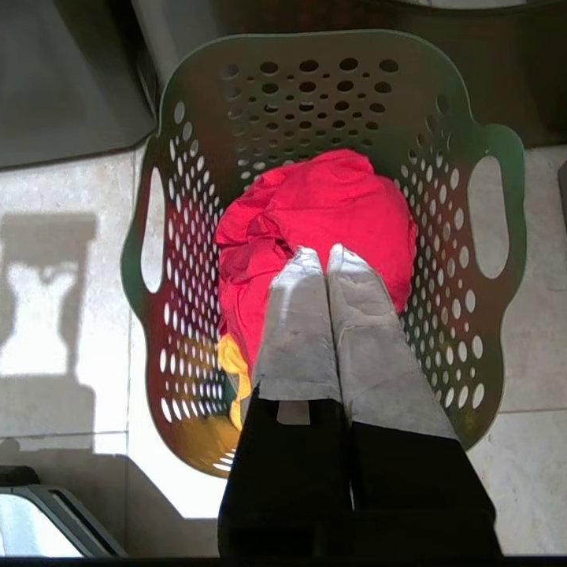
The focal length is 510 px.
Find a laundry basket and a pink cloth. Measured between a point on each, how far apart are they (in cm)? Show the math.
Laundry basket: pixel (275, 99), depth ~ 54.1 cm
Pink cloth: pixel (316, 203), depth ~ 57.1 cm
Difference in the image plane ~ 11.6 cm
Depth difference = 57.1 - 54.1 = 3.0 cm
Distance = sqrt(difference in the image plane**2 + depth difference**2) = sqrt(11.6**2 + 3.0**2) = 12.0 cm
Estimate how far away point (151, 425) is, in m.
0.655
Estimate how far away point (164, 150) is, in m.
0.456
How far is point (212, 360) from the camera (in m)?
0.583
